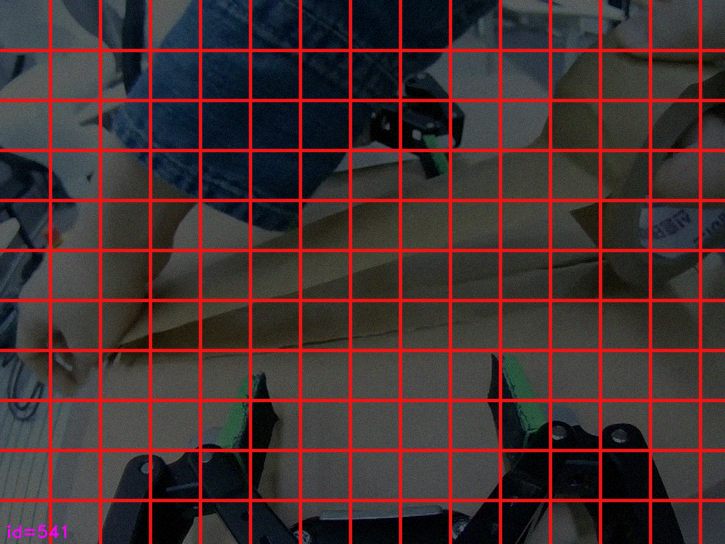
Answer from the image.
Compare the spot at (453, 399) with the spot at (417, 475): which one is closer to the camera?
spot at (417, 475)

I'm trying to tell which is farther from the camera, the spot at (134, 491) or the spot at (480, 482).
spot at (480, 482)

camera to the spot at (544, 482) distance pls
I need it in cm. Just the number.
7.6

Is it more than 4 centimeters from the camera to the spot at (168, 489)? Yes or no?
yes

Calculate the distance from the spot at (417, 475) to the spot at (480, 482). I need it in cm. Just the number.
2.2

